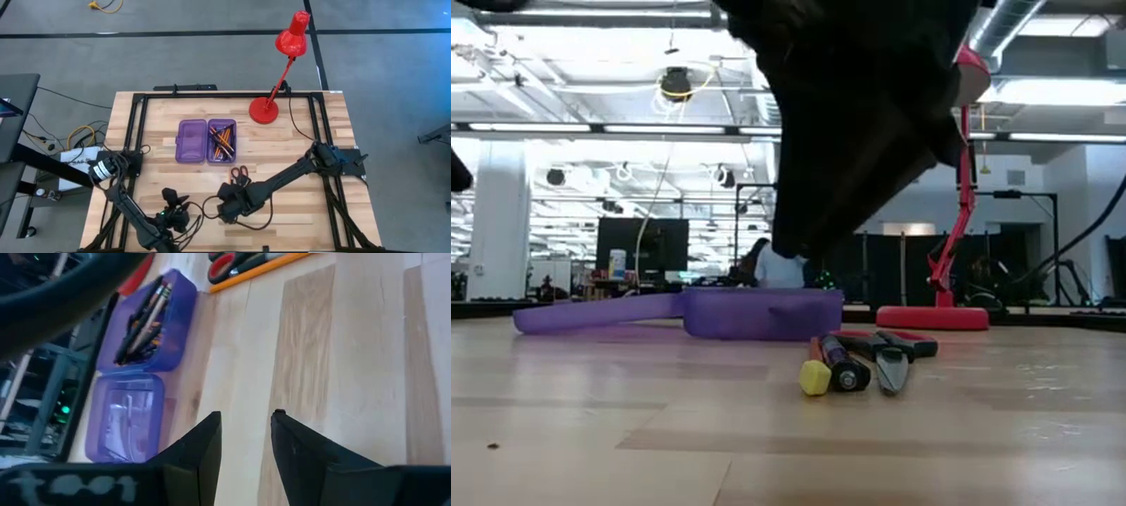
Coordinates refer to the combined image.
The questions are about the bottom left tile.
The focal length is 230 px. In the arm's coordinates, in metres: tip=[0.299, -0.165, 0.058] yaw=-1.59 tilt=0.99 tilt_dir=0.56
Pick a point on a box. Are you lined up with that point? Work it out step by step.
Box: pixel (141, 323)
Where the gripper would land if lowered straight down: (307, 440)
Gap right in the image ≈ -0.211 m
Gap up in the image ≈ 0.192 m
Image right, in the arm's axes = (cos(yaw), sin(yaw)) = (cos(-1.59), sin(-1.59)) = (-0.019, -1.000)
Image up, in the arm's axes = (-sin(yaw), cos(yaw)) = (1.000, -0.019)
Move = gap right × image right + gap up × image up = -0.211 × (-0.019, -1.000) + 0.192 × (1.000, -0.019) = (0.196, 0.207) m
Goal = tip + move = (0.299, -0.165) + (0.196, 0.207) = (0.495, 0.042) m
Distance to move = √(0.196² + 0.207²) = 0.285 m
Lined up (within 0.02 m)? 0.285 ≥ 0.02, so no
